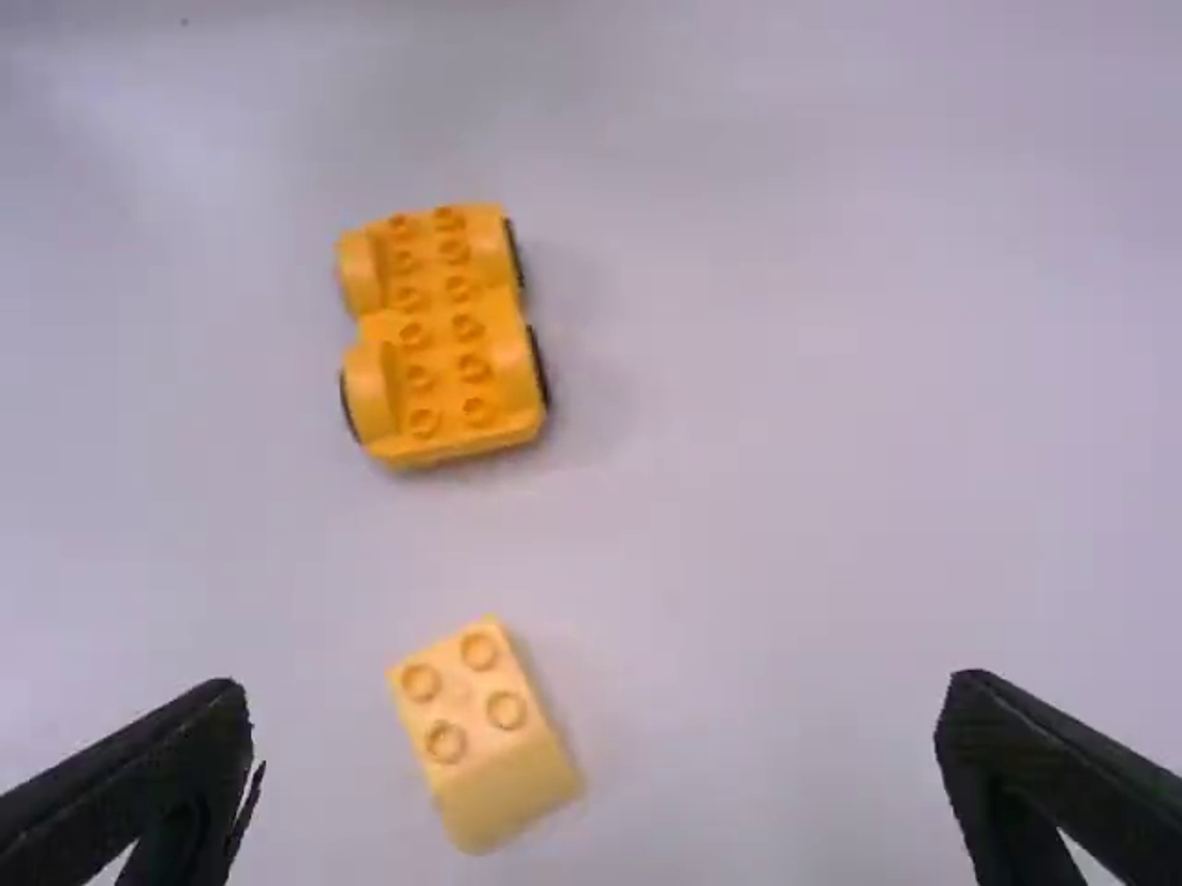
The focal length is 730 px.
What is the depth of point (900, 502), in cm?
21.8
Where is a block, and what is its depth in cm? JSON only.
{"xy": [499, 766], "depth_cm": 17.5}
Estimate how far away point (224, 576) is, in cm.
21.9
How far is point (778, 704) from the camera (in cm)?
19.4
